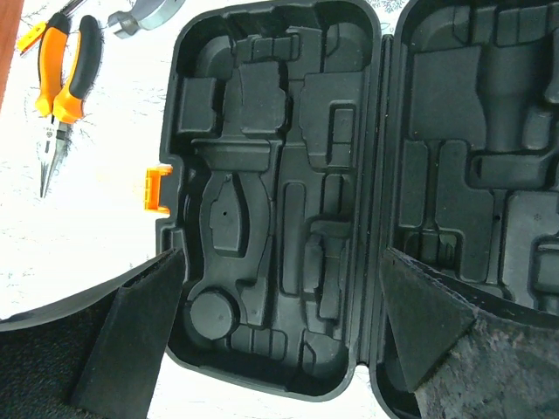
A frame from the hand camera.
Toward the black tool case at 327,141, does the screwdriver at 26,43 need to move up or down in the image? Down.
which direction does the screwdriver at 26,43 need to be dragged to reach the black tool case at 327,141, right or left? Right.
Taking the screwdriver at 26,43 as the reference, is the black tool case at 327,141 closer or farther from the camera's point of view? Closer.
